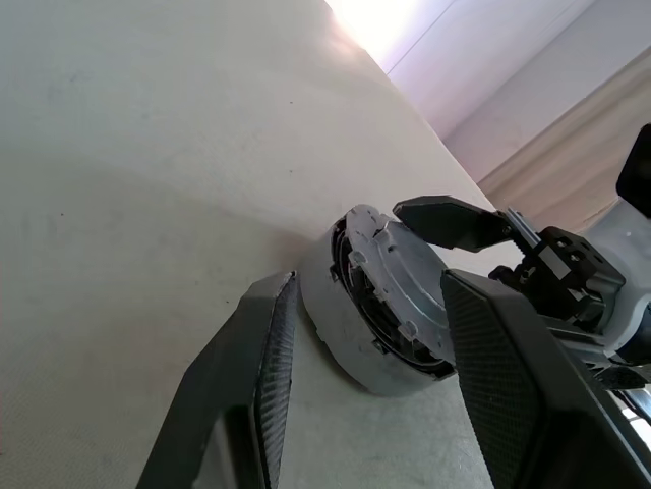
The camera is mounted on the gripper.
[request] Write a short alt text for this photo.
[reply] Black gripper fingers on either side of a round grey part on a pale surface, with another mechanical arm reaching in from the right.
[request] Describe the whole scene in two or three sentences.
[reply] A short, round grey object with a dark gap around its rim sits tilted on a broad pale surface. Two black gripper fingers with textured inner faces reach in from the bottom, and a black and grey mechanical arm with a dark pointed tip extends from the right. Pale beige folds and a bright light are visible in the background.
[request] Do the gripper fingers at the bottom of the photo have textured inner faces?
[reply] Yes, their inner faces have a fine textured pattern.
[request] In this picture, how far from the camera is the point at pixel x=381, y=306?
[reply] 16.6 centimeters
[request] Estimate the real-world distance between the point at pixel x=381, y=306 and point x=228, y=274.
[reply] 6.8 centimeters
